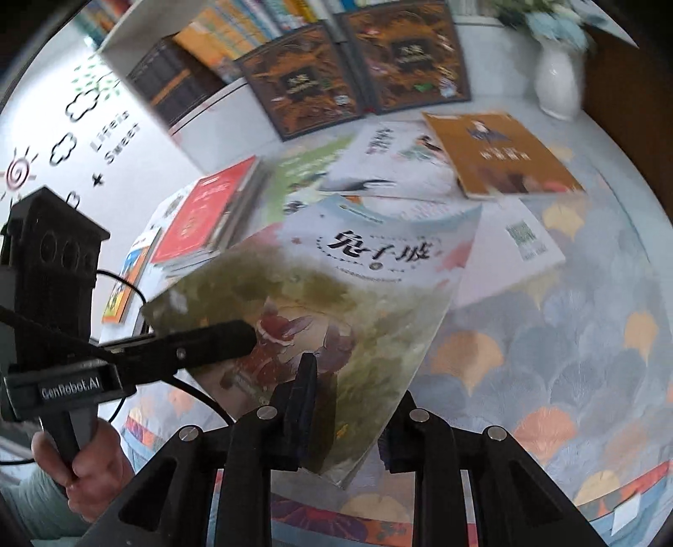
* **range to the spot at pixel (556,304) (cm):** 17
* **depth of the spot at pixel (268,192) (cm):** 40
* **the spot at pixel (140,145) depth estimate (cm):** 110
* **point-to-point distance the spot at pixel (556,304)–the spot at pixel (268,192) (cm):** 43
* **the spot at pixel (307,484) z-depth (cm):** 19
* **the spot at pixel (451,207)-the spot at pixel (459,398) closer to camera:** spot at pixel (459,398)
